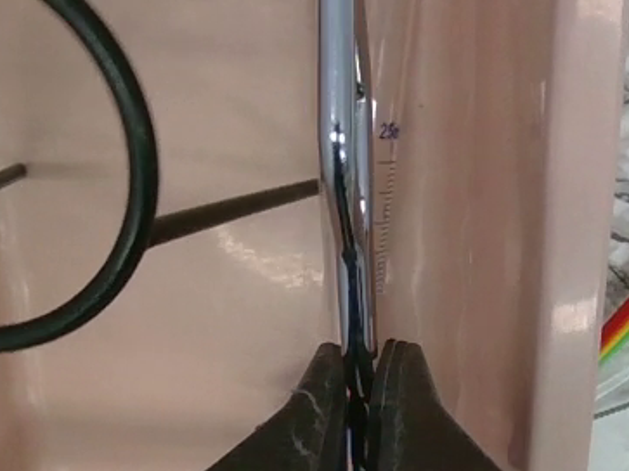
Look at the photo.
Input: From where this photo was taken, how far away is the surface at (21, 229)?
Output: About 29.0 centimeters
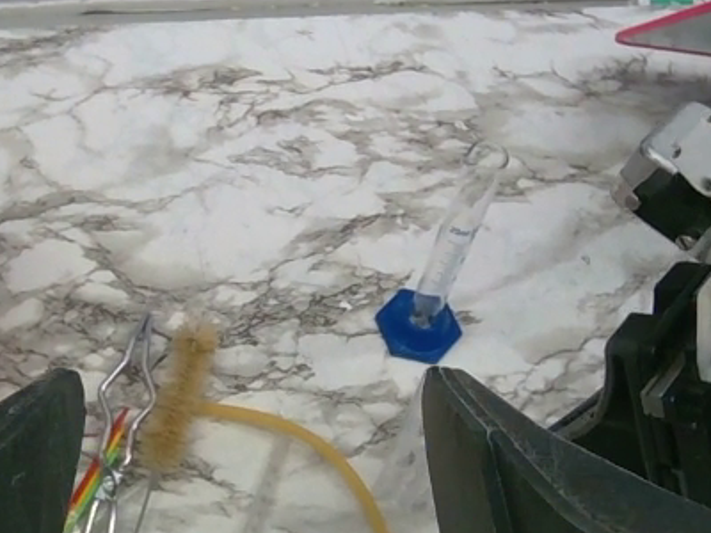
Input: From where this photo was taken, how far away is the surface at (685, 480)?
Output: About 26.5 centimeters
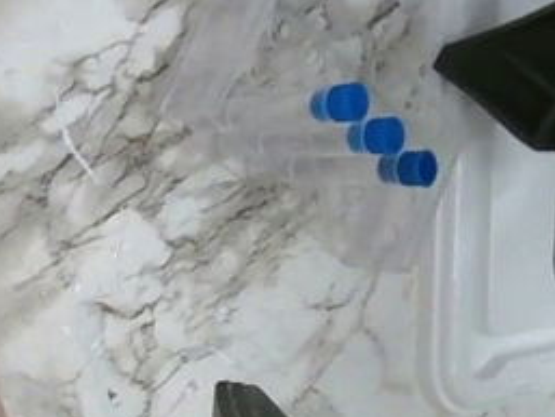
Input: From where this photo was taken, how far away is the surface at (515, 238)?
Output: About 51.2 centimeters
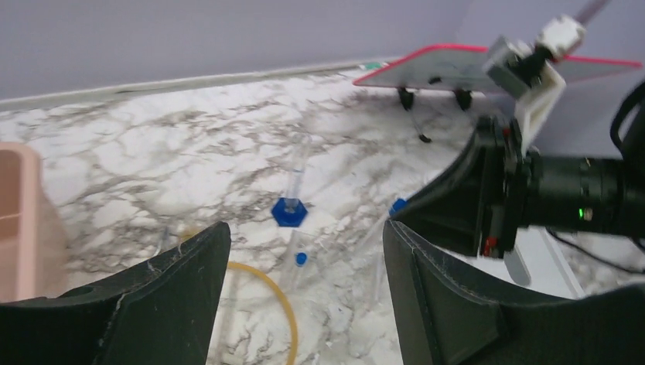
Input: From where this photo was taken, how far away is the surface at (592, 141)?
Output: About 67.8 centimeters
